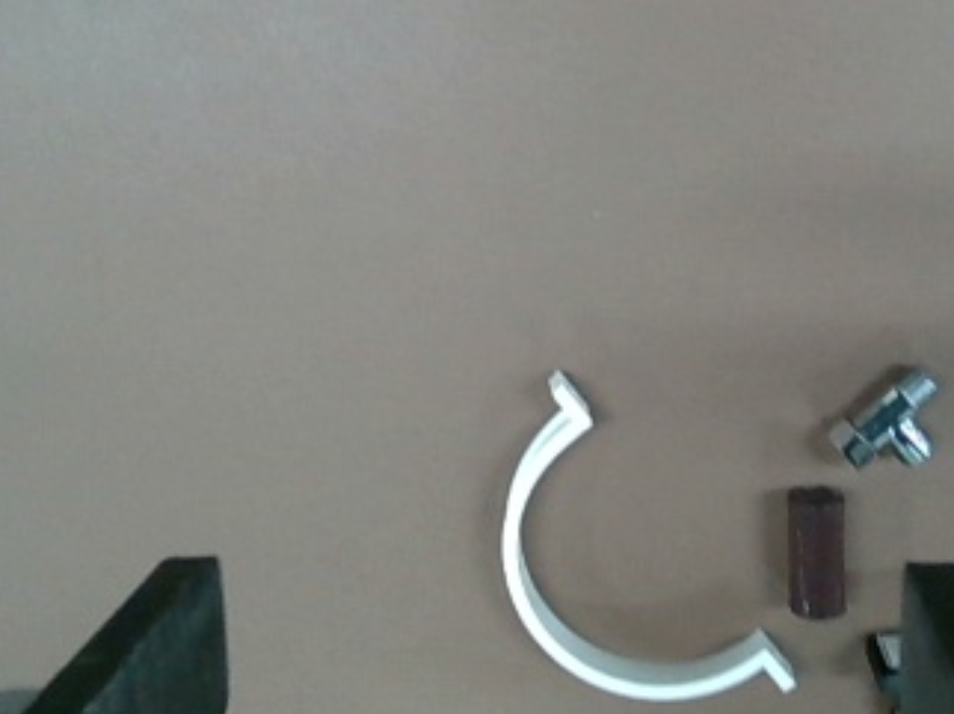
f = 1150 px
Q1. Tell me the sideways offset of the metal fitting at pixel (878, 425) relative to the end effector.
A1. Right: 132 millimeters.

Q2. What is the depth gap between the gripper fingertips and the metal fitting at pixel (878, 425), along the approach direction only?
A2. 407 millimeters.

